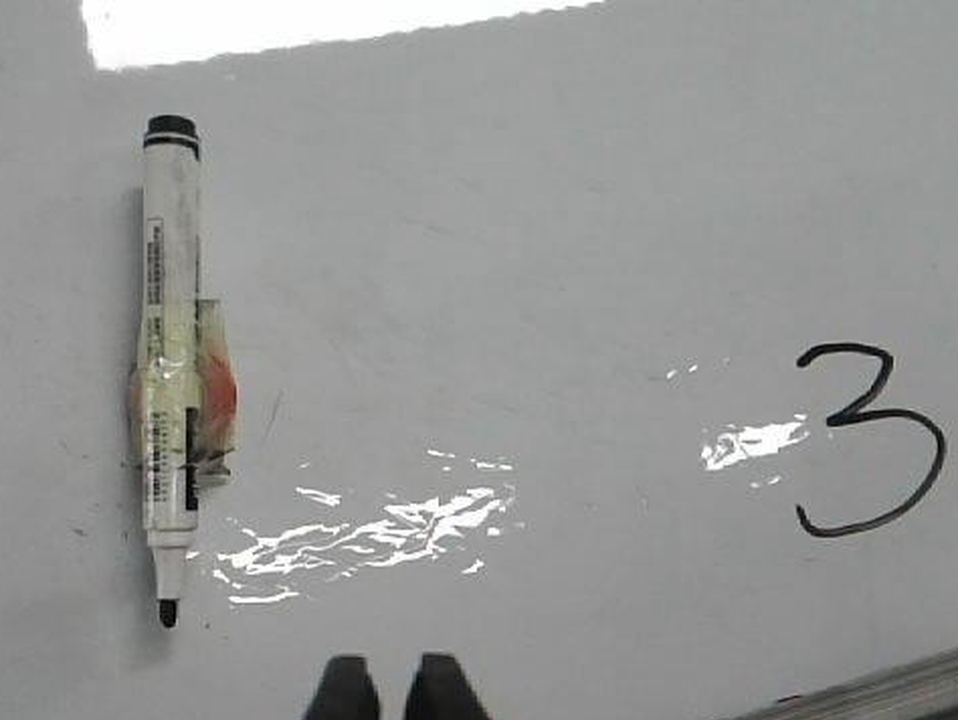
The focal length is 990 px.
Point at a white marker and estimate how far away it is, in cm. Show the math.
Position in the image: (170, 363)
Edge pixels: (131, 373), (230, 369)
Span in the image = sqrt((230 - 131)**2 + (373 - 369)**2) = 99 px
Real span ~ 2.7 cm
Distance = focal length * real span / span in the image = 990 * 2.7 / 99 = 27.0 cm
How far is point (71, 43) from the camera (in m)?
0.288
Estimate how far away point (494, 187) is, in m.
0.315
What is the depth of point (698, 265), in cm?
33.2
